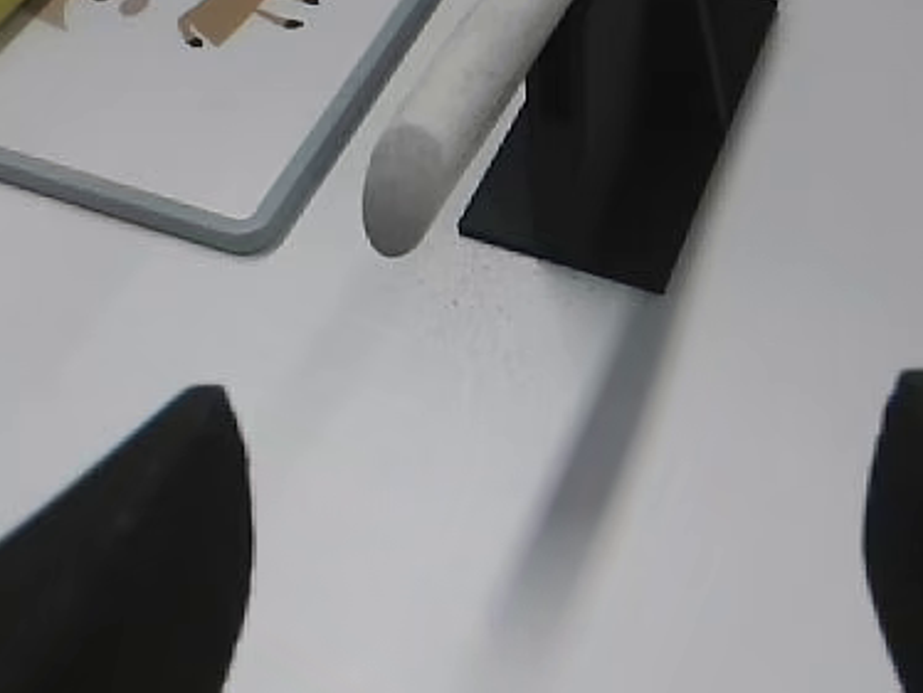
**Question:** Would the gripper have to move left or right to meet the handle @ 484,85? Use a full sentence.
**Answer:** The handle @ 484,85 lies to the gripper's left.

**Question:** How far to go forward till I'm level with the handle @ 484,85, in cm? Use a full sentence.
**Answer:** Depth-wise, along the approach, the handle @ 484,85 lies in front of the fingers by 16cm.

